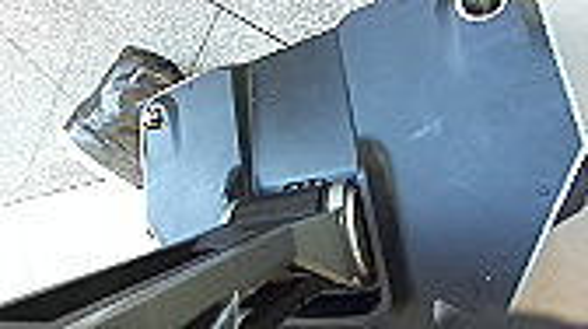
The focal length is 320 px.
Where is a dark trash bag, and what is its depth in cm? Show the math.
Pixel: (99, 127)
Edge pixels: (99, 162), (154, 52)
Size in pixels = √((154 − 99)² + (162 − 52)²) = 123 px
Physical size ≈ 29.6 cm
Distance = focal length × physical size ÷ size in pixels = 320 × 29.6 ÷ 123 = 77.0 cm
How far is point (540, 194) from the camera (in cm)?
33.5
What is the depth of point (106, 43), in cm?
105.9
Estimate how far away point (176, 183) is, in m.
0.59
